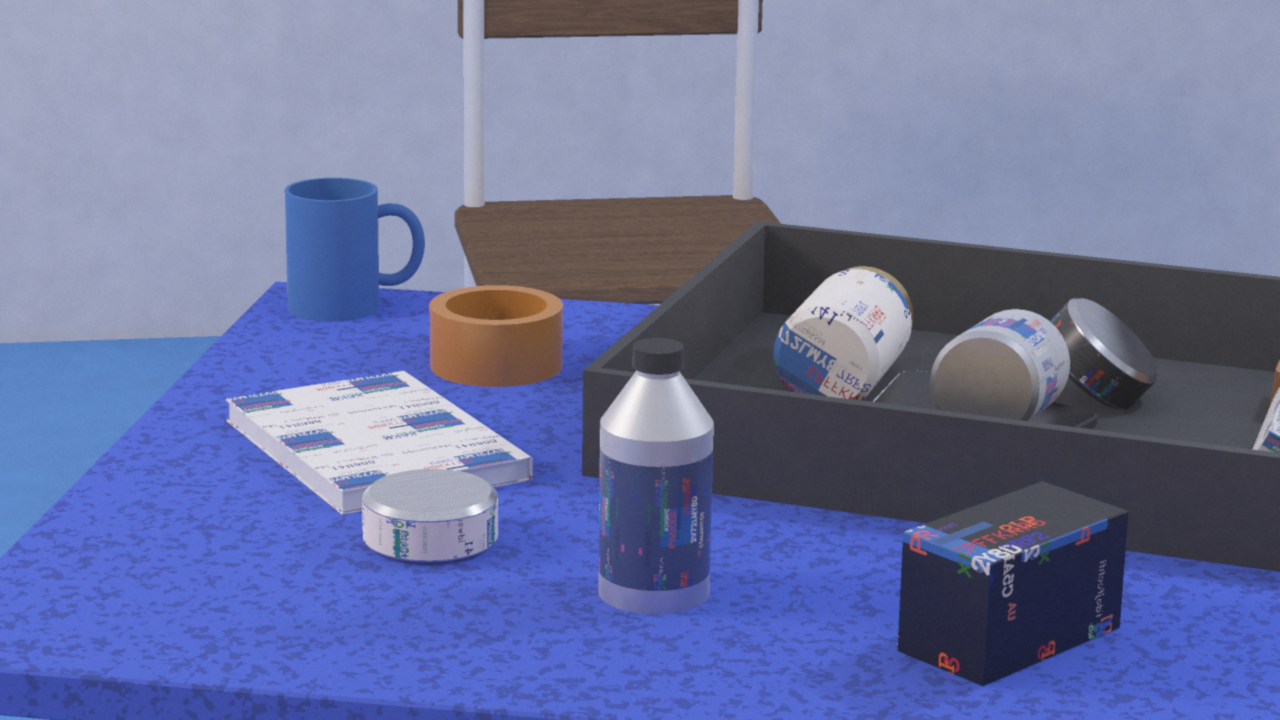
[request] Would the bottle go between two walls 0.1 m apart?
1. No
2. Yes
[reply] 2. Yes
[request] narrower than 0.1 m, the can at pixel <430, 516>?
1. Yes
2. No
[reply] 1. Yes
